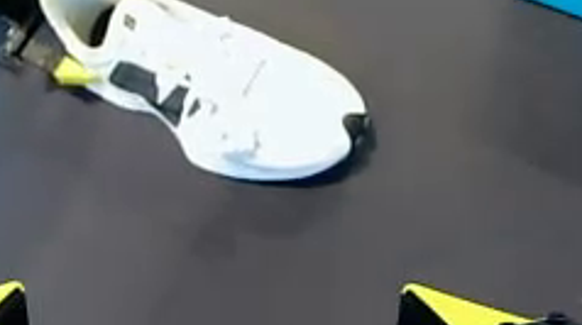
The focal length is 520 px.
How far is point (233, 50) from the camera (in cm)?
37.7
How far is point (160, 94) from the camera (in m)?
0.40
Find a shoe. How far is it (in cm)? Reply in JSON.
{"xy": [255, 111], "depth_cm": 36.8}
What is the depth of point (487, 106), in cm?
36.6
